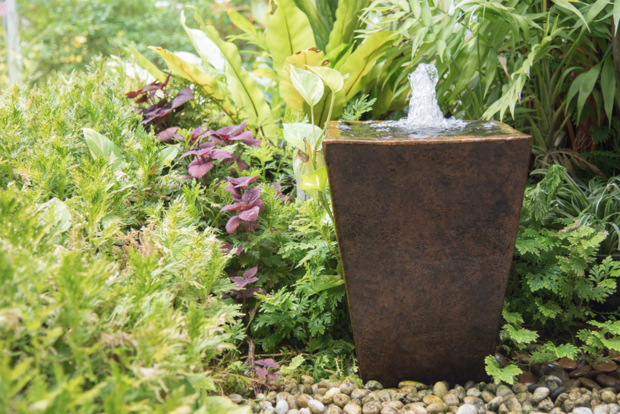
1. What's the depth to the purple coleus plant at (x=159, y=102)? Report lengths in feet.
7.3 ft
2. Tell me how far it is between the tapered square planter at (x=425, y=244) and the spot at (x=614, y=243). Report lengths in feet.
1.9 ft
3. Is the tapered square planter more than 3 ft from where the picture was taken? Write 1 for yes and 0 for no.
1
4. Estimate how far from the lens the bubbling water is. Report lengths in feet.
6.1 ft
5. From where this photo was taken, how far away is the spot at (x=589, y=9)? Report lengths in feet.
6.1 ft
6. How much distance separates the camera from the fountain rim edge? Report lengths in feet.
4.9 ft
7. Give the range difference of the spot at (x=614, y=243) relative to the spot at (x=67, y=322). Report lengths in feet.
2.2 ft
